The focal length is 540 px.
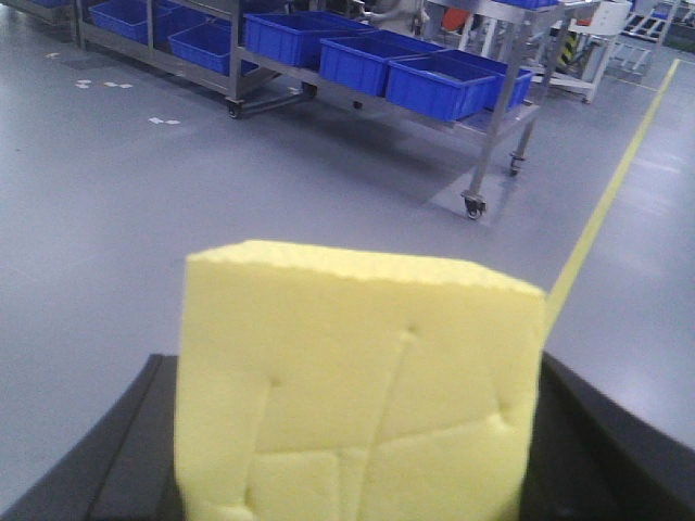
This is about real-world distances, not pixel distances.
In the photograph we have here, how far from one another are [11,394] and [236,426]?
142.8 centimetres

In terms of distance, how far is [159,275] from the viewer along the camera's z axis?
171.8 cm

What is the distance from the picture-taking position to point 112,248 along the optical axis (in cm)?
180.8

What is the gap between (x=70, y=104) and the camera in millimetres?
2771

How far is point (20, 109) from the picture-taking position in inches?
103.68

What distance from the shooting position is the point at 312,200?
7.521 ft

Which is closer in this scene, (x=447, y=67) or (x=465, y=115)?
(x=465, y=115)

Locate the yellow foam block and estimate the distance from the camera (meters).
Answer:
(358, 369), 0.081 meters

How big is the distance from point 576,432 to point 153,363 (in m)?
0.078

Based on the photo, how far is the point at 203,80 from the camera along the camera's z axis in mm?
3019

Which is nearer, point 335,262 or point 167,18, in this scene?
point 335,262

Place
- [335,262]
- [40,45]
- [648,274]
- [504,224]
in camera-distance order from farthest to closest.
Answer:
[40,45] → [504,224] → [648,274] → [335,262]

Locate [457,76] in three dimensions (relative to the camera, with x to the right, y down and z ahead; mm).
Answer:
(521, -787, 2555)

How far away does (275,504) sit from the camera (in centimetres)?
8.3

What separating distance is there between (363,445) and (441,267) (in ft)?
0.101

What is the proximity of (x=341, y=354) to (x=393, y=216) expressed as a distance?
219.2 centimetres

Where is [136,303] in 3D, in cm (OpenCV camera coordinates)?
(-62.0, 18.0, 158.3)

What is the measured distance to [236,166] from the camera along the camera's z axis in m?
2.461
